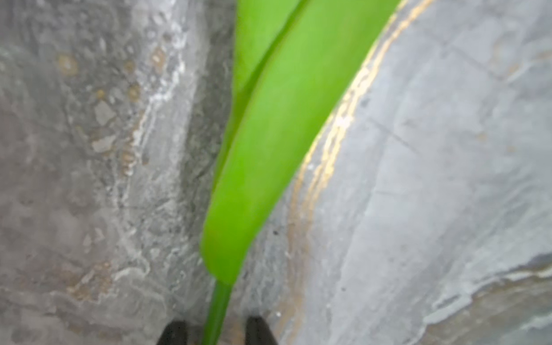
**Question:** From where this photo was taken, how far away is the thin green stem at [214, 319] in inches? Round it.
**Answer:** 3

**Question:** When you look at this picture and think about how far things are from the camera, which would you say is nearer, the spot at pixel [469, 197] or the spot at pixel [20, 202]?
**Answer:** spot at pixel [20, 202]

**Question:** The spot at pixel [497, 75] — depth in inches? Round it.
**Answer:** 3

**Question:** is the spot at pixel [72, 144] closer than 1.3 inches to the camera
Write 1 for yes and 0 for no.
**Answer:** 0

